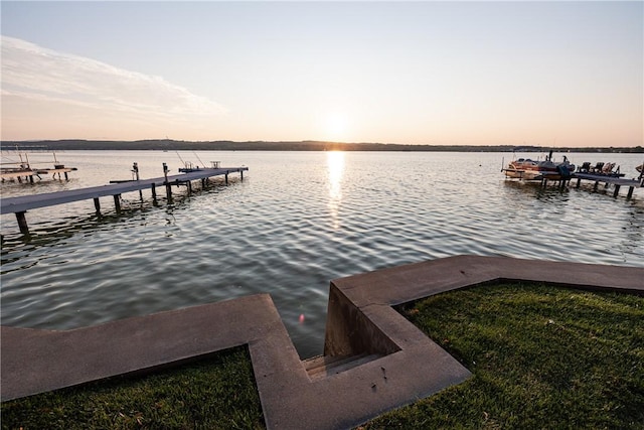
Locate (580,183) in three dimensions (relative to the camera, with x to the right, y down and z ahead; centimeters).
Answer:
(2989, -361, 3441)

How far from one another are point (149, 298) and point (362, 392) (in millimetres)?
6453

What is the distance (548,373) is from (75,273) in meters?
11.5

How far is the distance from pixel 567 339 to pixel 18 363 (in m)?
7.07

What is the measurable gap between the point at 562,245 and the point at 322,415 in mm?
12824

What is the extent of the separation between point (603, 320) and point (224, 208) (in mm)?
18202

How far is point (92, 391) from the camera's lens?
324 centimetres

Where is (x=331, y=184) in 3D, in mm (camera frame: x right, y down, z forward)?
(1054, -3327, 32750)

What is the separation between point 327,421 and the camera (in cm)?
279

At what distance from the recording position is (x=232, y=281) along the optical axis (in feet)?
27.8

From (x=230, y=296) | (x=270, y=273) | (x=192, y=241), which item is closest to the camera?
(x=230, y=296)

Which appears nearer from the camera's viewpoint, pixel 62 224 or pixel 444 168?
pixel 62 224

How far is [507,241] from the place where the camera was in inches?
473

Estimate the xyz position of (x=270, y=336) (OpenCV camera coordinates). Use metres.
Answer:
(-0.72, 1.68, 4.11)

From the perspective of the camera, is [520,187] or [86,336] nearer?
[86,336]

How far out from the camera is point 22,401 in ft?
10.0

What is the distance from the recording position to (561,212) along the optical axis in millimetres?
18156

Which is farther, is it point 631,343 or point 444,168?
point 444,168

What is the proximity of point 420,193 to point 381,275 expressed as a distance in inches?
800

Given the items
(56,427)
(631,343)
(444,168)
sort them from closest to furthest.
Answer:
1. (56,427)
2. (631,343)
3. (444,168)

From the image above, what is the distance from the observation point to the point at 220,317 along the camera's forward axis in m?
4.60

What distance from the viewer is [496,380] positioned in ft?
10.9

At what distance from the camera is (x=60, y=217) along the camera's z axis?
17.0 metres
